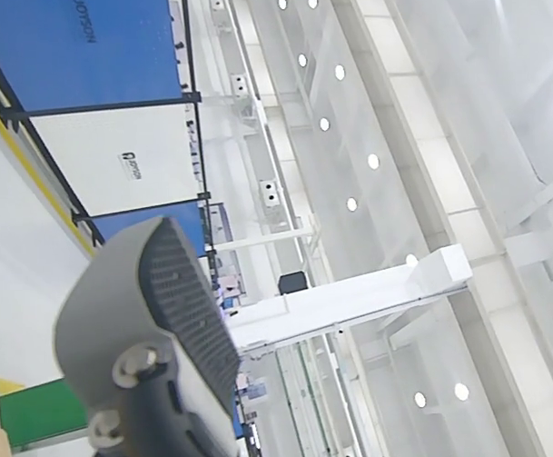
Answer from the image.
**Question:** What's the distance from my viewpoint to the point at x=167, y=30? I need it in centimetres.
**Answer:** 260.3 cm

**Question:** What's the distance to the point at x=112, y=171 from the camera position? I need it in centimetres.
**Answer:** 367.6 cm

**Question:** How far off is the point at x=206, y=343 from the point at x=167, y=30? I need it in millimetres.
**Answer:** 2794 mm

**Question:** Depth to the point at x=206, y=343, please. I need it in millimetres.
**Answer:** 108 mm

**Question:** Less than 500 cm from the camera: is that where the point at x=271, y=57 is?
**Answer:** No

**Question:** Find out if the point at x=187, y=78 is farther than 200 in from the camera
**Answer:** No

